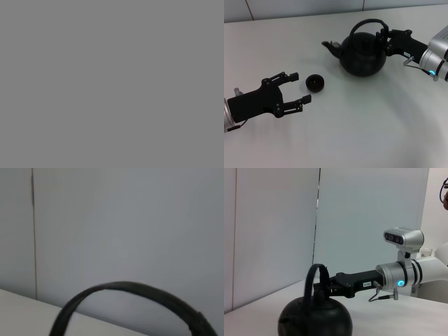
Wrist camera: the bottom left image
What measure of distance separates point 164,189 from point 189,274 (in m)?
0.113

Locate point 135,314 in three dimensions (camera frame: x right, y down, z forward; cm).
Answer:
(3.4, 9.1, 49.7)

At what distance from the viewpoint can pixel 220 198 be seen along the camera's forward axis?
15.39 inches

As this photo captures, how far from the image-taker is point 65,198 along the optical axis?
522 mm

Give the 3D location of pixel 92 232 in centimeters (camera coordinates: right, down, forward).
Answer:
(-2.9, -2.9, 50.8)

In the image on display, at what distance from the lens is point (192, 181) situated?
406 millimetres

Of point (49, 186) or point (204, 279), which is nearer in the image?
point (204, 279)

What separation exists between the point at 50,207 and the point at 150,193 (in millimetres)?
178

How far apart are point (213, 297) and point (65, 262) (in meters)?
0.241

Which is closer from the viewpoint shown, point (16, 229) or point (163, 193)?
point (163, 193)

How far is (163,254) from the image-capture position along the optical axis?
17.71 inches

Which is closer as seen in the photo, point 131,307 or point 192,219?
point 192,219

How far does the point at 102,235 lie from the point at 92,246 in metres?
0.027

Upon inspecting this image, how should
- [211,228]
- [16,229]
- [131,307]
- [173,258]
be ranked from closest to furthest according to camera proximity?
[211,228] < [173,258] < [131,307] < [16,229]

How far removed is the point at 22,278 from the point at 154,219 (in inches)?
11.14

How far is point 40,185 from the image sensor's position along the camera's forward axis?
0.541m

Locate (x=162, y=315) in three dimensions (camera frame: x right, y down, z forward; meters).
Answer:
(0.070, 0.087, 0.472)

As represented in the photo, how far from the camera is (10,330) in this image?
468 millimetres

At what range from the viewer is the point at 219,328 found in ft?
1.406

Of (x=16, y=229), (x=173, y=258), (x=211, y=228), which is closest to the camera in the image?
(x=211, y=228)

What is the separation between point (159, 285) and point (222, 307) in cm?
8.7

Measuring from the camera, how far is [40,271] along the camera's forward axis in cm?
58.6

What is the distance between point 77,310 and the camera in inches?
21.82
